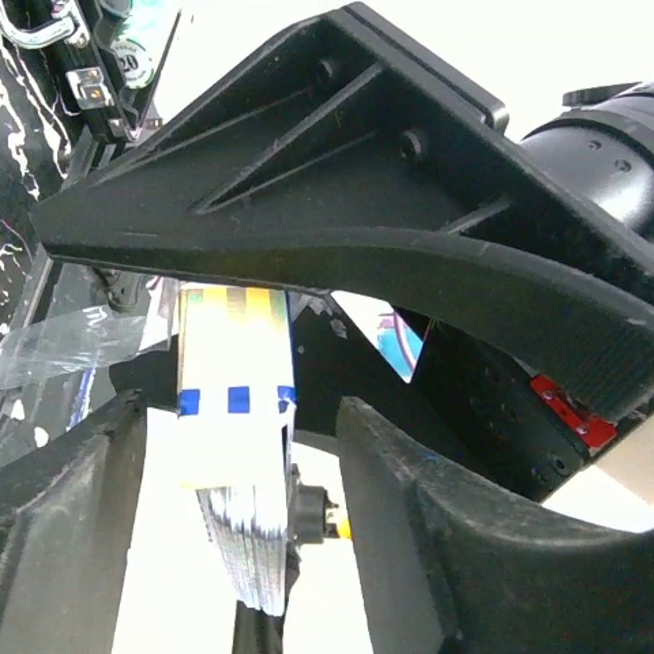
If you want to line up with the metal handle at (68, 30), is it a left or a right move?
The answer is left.
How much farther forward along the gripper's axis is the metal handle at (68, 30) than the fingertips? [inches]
11 inches more.
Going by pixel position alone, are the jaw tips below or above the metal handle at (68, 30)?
In the image, the jaw tips are below the metal handle at (68, 30).
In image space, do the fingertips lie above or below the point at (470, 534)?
The fingertips appear above the point at (470, 534) in the photo.
